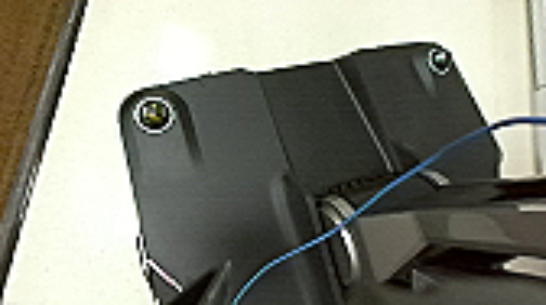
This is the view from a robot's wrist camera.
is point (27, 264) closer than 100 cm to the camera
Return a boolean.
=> True
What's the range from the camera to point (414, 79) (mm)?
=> 546
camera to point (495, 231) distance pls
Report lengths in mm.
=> 207
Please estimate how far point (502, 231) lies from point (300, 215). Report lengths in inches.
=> 8.8
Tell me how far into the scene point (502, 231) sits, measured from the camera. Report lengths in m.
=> 0.204
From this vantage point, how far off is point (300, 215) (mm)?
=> 390
